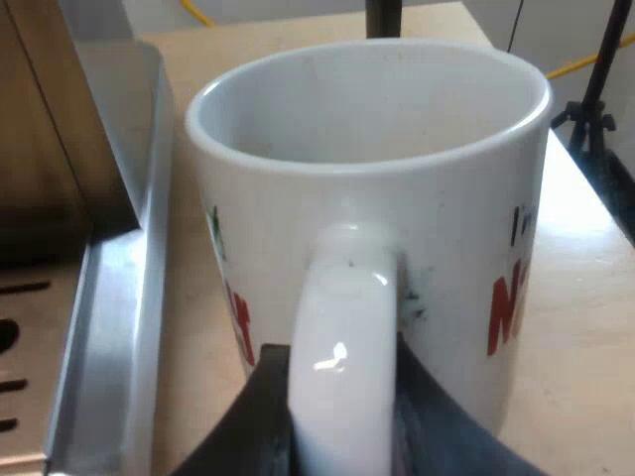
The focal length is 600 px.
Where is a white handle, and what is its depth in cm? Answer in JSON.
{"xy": [342, 338], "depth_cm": 9.3}
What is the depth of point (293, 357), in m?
0.092
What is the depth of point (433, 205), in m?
0.117
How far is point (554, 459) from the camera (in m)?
0.263
